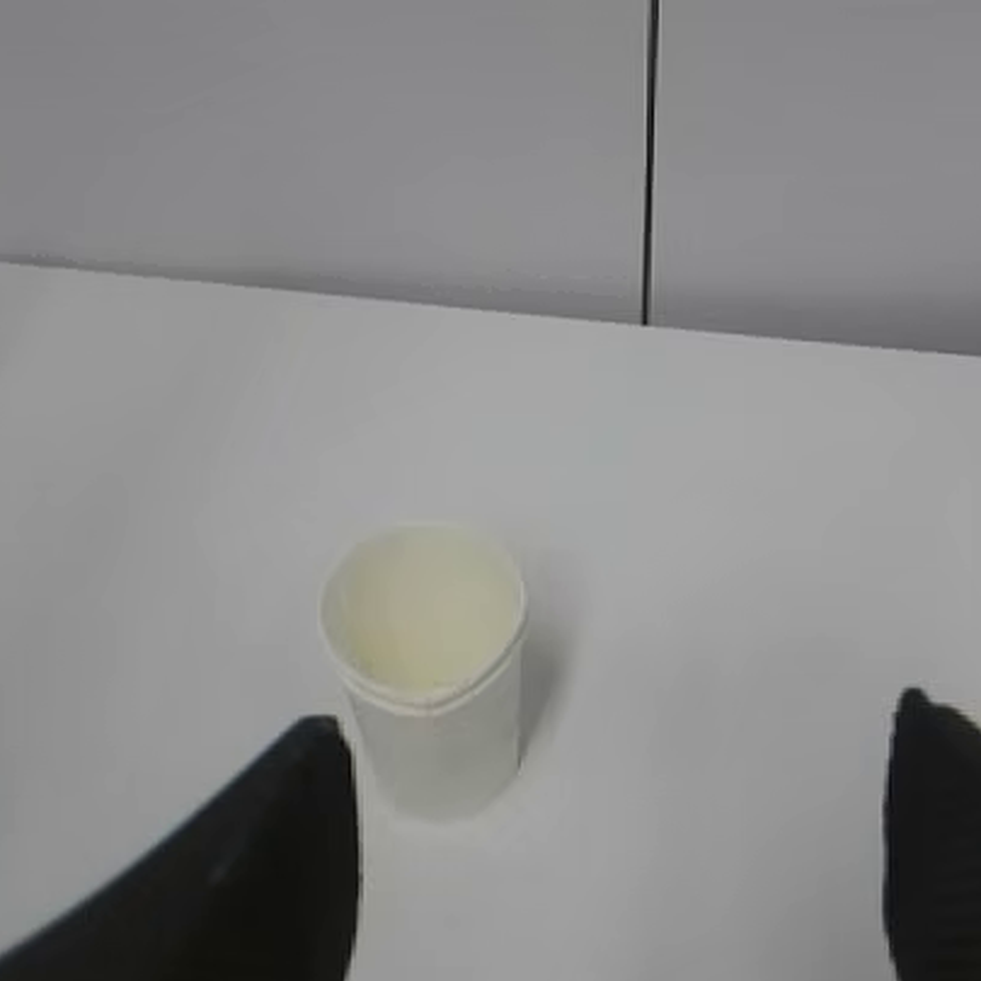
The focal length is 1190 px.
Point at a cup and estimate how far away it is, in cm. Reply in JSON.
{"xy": [425, 599], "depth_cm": 42.7}
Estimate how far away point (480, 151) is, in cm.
62.0
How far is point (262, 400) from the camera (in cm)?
60.4
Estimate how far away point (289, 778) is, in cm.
10.5
